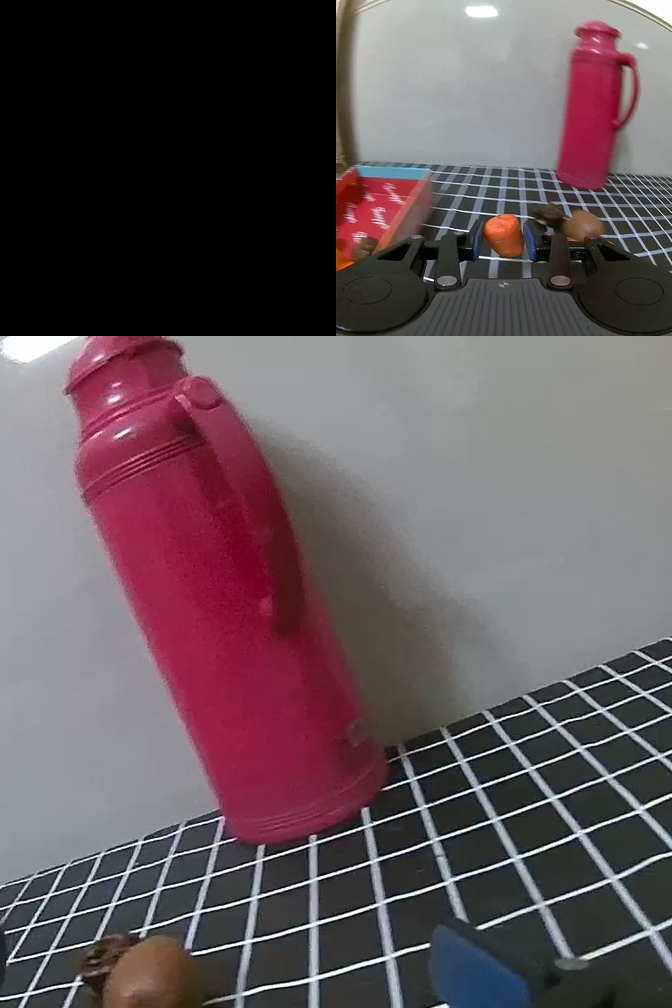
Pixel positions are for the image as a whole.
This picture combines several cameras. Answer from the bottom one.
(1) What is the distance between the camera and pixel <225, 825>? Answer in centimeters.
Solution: 51.2 cm
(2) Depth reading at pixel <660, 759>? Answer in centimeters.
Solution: 37.3 cm
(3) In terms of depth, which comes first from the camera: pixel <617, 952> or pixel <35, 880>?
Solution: Pixel <617, 952>
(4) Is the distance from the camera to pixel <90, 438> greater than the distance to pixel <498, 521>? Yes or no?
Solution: No
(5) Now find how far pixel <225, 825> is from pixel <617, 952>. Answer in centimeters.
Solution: 34.4 cm
